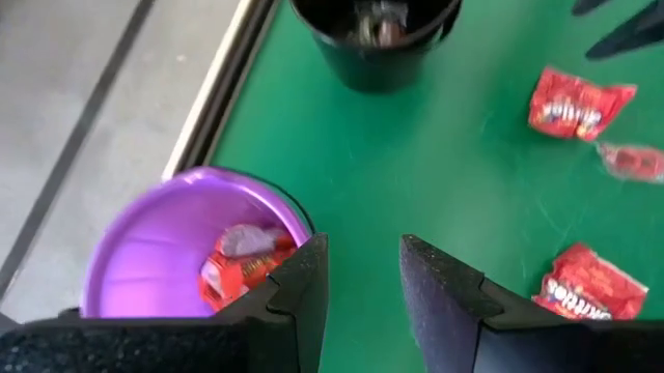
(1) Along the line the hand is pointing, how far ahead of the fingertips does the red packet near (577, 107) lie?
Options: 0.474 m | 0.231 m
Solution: 0.231 m
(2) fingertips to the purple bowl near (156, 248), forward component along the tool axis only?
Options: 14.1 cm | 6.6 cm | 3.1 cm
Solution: 14.1 cm
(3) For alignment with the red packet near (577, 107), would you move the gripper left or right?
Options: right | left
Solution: right
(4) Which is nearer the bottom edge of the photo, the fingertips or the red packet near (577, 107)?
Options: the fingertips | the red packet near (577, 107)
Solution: the fingertips
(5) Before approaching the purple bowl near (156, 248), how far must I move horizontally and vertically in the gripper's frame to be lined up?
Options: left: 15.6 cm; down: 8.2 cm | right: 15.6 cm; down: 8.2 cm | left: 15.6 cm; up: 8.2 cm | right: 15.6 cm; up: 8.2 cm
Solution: left: 15.6 cm; down: 8.2 cm
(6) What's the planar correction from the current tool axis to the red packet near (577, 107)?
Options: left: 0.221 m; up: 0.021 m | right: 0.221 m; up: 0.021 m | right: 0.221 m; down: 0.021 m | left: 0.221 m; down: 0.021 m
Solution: right: 0.221 m; up: 0.021 m
